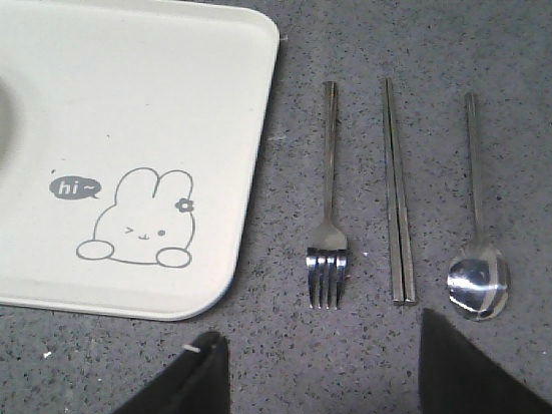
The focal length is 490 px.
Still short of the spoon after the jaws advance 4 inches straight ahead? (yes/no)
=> Yes
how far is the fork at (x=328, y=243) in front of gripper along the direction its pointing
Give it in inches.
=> 7.3 inches
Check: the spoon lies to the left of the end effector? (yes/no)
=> No
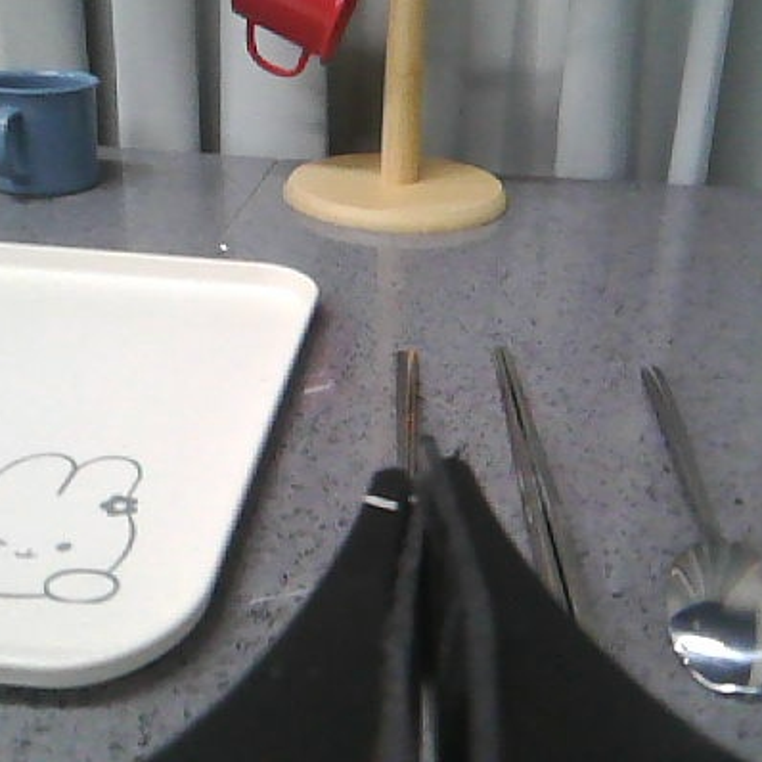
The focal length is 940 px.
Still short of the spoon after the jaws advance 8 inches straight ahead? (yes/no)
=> No
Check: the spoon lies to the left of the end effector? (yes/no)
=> No
